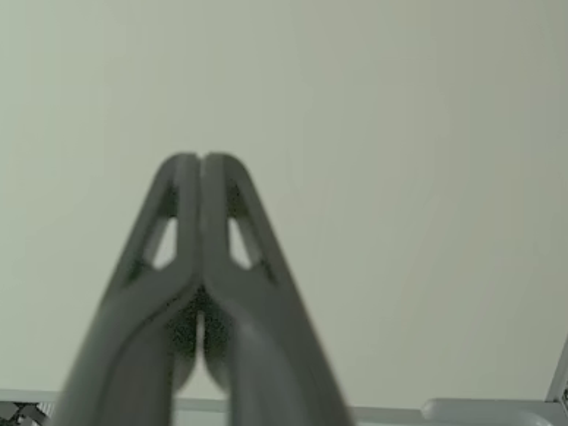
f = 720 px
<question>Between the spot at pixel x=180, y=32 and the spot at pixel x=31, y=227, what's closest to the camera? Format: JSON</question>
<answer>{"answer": "spot at pixel x=180, y=32"}</answer>
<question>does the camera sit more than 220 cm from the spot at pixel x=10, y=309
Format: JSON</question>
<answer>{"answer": false}</answer>
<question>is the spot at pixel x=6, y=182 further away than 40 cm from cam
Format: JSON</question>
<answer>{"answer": true}</answer>
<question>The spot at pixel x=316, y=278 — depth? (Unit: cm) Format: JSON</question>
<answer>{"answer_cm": 90.8}</answer>
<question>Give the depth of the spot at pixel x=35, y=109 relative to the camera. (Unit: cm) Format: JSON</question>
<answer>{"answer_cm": 75.1}</answer>
